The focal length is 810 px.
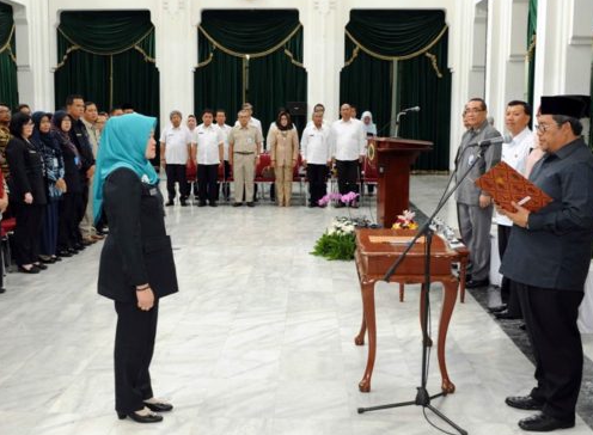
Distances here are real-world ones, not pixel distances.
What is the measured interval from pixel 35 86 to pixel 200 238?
7.89 m

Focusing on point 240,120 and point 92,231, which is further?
point 240,120

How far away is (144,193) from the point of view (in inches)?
128

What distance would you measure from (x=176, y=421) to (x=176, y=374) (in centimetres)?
67

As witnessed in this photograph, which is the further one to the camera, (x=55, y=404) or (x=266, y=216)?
(x=266, y=216)

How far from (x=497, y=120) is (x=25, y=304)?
854cm

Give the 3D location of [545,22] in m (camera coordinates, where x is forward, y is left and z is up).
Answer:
(9.58, -2.97, 2.33)

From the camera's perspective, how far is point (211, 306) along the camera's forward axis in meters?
5.64

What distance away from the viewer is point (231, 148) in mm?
11230

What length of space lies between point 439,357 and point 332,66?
37.8ft

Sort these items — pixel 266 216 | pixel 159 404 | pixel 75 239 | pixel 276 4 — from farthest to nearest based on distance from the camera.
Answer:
pixel 276 4, pixel 266 216, pixel 75 239, pixel 159 404

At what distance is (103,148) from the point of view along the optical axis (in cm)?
322

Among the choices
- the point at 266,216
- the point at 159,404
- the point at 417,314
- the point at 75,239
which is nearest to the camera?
the point at 159,404

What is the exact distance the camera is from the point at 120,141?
3.18 meters

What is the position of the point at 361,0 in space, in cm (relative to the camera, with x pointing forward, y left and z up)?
(1486, -120, 400)

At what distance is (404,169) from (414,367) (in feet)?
9.73

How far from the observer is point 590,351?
459 cm

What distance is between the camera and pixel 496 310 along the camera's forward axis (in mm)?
5360

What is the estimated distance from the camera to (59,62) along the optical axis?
15.5 meters

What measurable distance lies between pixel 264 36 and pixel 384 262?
12.1 metres

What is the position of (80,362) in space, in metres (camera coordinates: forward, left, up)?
(4.37, 1.17, -0.79)

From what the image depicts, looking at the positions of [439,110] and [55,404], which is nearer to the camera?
[55,404]

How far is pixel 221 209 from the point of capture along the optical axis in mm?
10995
